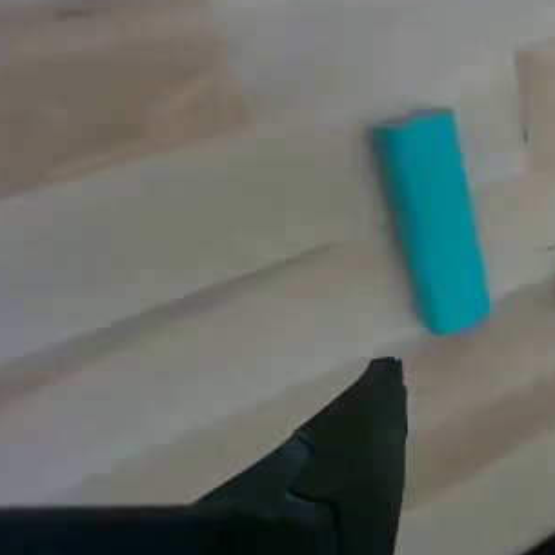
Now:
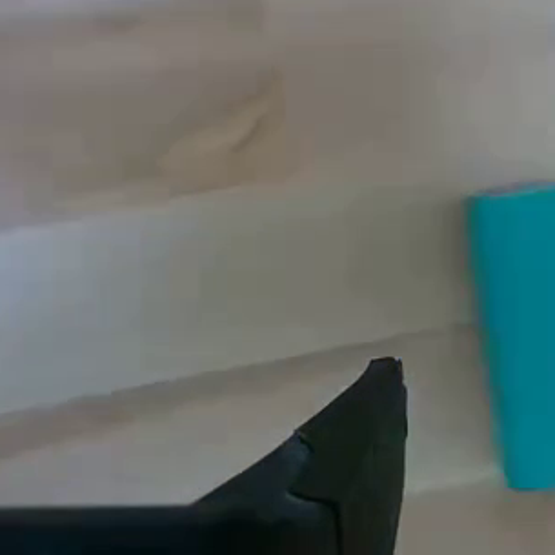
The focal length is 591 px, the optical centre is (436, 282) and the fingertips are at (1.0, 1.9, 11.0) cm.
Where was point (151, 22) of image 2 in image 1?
[114, 11]
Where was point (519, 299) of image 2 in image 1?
[425, 200]
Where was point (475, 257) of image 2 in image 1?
[388, 173]
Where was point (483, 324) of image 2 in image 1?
[399, 226]
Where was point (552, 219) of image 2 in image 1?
[446, 141]
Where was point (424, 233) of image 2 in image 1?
[343, 159]
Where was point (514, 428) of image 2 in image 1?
[433, 292]
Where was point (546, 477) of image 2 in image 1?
[460, 325]
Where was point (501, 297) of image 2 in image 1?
[412, 200]
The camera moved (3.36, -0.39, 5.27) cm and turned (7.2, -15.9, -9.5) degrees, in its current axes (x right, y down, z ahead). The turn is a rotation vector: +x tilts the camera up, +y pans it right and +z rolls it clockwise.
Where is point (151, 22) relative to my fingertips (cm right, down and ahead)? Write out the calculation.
Match in image 1: (114, 11)
Lens distortion: small
Without the rotation = (114, 11) rotated by (-7.2, 15.9, 9.5) degrees = (348, 86)
Disparity in x = 348 − 151 = 197 px
Pixels from centre = 348 − 436 = -88 px
Depth = (focal length × move right − pixels from centre × move ahead) ÷ disparity = (591 × 3.36 − (-88) × 5.27) ÷ 197 = (1985.76 − (-463.76)) ÷ 197 = 2449.52 ÷ 197 = 12.4 cm
Right of the camera = (x − centre x) × depth ÷ focal length = (151 − 436) × 12.4 ÷ 591 = -6.0 cm
Down from the camera = (y − centre y) × depth ÷ focal length = (22 − 282) × 12.4 ÷ 591 = -5.5 cm
Offset = (right, down, depth) − fingertips = (-6.0, -5.5, 12.4) − (1.0, 1.9, 11.0) = (-7.0, -7.4, 1.4) cm
Between the fingers? no
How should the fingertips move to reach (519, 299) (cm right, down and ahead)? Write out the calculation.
Match in image 1: (425, 200)
Lens distortion: small
Without the rotation = (425, 200) rotated by (-7.2, 15.9, 9.5) degrees = (599, 287)
Disparity in x = 599 − 519 = 80 px
Pixels from centre = 599 − 436 = 163 px
Depth = (focal length × move right − pixels from centre × move ahead) ÷ disparity = (591 × 3.36 − 163 × 5.27) ÷ 80 = (1985.76 − 859.01) ÷ 80 = 1126.75 ÷ 80 = 14.1 cm
Right of the camera = (x − centre x) × depth ÷ focal length = (519 − 436) × 14.1 ÷ 591 = 2.0 cm
Down from the camera = (y − centre y) × depth ÷ focal length = (299 − 282) × 14.1 ÷ 591 = 0.4 cm
Offset = (right, down, depth) − fingertips = (2.0, 0.4, 14.1) − (1.0, 1.9, 11.0) = (1.0, -1.5, 3.1) cm
Between the fingers? no
